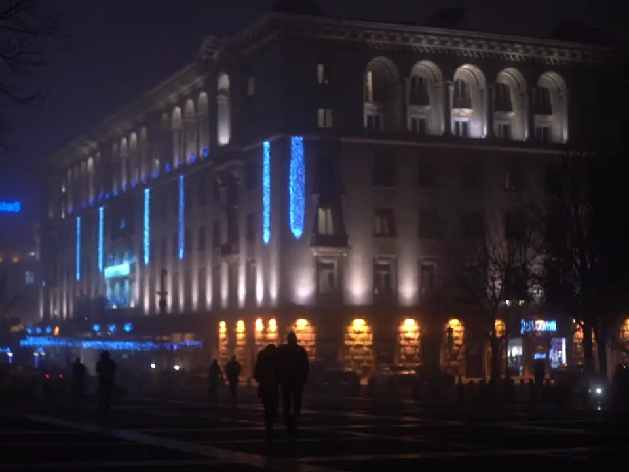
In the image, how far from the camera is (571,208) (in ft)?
192

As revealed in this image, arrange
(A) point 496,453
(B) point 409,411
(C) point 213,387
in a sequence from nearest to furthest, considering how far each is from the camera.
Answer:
(A) point 496,453 → (B) point 409,411 → (C) point 213,387

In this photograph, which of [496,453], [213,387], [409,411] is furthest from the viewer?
[213,387]

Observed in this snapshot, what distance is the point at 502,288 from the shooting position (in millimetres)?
61704

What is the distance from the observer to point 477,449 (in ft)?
81.8

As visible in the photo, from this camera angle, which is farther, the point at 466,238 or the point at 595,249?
the point at 466,238

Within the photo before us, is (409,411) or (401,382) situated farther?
(401,382)

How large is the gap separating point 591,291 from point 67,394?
77.9 ft

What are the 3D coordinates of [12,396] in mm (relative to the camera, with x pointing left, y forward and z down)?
(12784, 52771, 6803)

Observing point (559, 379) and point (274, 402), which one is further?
point (559, 379)

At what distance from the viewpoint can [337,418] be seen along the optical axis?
120ft

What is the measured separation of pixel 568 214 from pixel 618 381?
10369 millimetres

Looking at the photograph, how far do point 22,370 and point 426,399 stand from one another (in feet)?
77.0

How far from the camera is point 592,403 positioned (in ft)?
150

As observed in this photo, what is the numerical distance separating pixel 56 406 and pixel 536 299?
3913 cm

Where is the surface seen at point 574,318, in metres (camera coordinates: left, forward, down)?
(-11.92, 57.95, 3.76)

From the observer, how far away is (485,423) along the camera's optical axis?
34.2m

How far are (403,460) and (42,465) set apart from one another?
6294 mm

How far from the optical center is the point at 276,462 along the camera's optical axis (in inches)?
856

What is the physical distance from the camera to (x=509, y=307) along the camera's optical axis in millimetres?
69445

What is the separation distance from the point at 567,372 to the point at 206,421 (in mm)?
33238

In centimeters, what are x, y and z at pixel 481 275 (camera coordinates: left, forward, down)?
(-898, 6808, 210)

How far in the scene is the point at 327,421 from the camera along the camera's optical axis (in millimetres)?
34529
